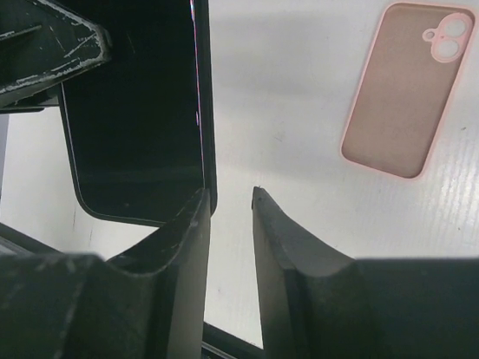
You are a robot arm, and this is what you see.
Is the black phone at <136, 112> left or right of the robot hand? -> left
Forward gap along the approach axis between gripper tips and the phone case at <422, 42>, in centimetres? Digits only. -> 17.8
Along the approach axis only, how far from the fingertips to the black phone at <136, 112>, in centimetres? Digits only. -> 3.1
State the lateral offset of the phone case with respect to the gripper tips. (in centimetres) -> right: 16.3
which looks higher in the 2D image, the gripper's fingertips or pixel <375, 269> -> the gripper's fingertips
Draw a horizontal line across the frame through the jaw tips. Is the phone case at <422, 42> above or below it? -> above
